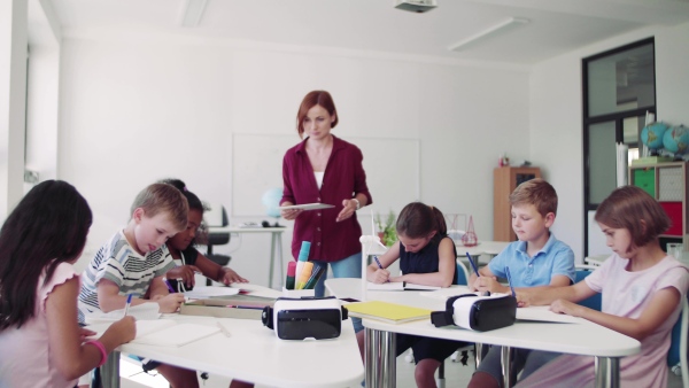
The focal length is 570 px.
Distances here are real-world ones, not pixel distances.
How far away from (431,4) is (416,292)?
108 inches

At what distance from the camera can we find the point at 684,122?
566 centimetres

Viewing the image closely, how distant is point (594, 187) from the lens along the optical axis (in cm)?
688

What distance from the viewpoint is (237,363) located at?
3.63ft

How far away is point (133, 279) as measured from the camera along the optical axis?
1.80 metres

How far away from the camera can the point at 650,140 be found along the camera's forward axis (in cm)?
565

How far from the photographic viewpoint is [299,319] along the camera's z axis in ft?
4.18

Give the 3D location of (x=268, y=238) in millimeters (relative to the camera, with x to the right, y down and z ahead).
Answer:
(-877, 508, 6500)

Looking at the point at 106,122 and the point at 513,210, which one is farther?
the point at 106,122

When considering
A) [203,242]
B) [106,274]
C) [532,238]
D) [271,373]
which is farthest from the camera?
[203,242]

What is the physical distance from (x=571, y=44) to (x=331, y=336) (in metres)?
6.49

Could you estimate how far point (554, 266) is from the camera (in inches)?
77.7

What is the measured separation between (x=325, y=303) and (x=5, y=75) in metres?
2.90

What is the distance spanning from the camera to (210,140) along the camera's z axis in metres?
6.34

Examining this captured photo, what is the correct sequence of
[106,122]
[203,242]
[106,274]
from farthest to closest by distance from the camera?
[106,122] > [203,242] > [106,274]

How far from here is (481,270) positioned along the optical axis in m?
2.31

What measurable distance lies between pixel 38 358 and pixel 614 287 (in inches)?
61.0

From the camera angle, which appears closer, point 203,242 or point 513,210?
point 513,210

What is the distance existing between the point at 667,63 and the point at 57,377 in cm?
636

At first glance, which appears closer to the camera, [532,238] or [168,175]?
[532,238]

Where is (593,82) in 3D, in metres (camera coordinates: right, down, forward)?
(3.06, -1.38, 6.97)

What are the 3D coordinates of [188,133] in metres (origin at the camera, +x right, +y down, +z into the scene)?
(-1.72, -0.67, 6.25)

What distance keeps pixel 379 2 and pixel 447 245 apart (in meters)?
3.44
